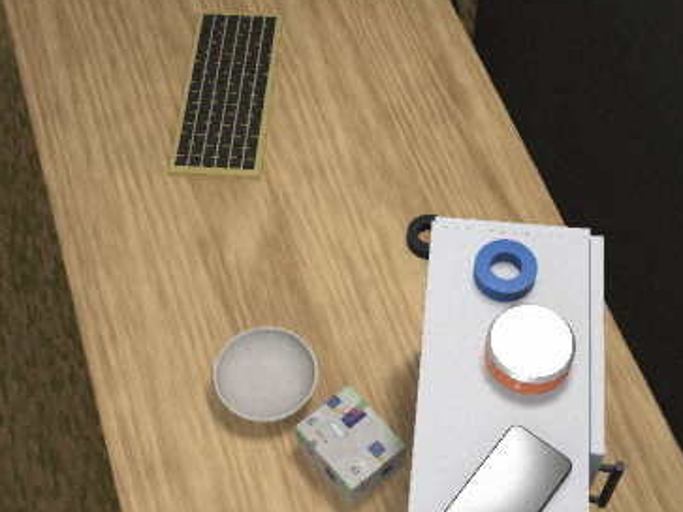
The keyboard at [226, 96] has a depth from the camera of 1.71 m.
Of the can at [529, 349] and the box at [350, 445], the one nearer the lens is the can.
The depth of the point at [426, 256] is 1.57 m.
